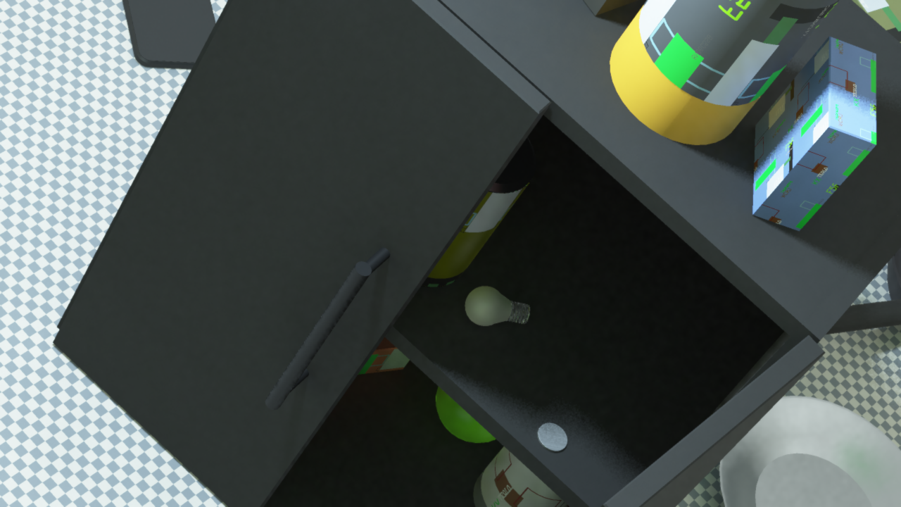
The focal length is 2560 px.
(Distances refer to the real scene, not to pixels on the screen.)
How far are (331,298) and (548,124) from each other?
0.822 feet

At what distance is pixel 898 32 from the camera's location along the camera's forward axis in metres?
2.143

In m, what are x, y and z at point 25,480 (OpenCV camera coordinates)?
(-0.303, 0.162, 1.826)

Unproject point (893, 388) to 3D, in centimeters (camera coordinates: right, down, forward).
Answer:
(38.2, 11.6, 221.2)

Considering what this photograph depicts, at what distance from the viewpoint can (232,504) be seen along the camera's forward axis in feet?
6.142

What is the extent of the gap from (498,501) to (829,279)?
0.489 m

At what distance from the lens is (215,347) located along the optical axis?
70.22 inches

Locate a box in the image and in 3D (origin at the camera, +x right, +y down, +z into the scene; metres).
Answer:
(815, 134), at (0.207, -0.068, 1.456)

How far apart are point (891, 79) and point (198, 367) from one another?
528mm

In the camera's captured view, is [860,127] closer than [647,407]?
Yes

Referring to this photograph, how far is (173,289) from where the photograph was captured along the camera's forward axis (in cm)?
177.7

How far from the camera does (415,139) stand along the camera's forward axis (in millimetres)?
1558

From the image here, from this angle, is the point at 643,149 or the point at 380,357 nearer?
the point at 643,149

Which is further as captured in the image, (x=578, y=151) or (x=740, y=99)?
(x=578, y=151)

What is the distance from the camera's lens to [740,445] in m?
2.084

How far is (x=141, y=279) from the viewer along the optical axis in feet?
5.879

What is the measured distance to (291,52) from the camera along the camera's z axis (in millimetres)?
1581

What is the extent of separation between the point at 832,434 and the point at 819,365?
7.8cm

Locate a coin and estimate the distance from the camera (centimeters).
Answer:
(552, 437), 168.5 centimeters
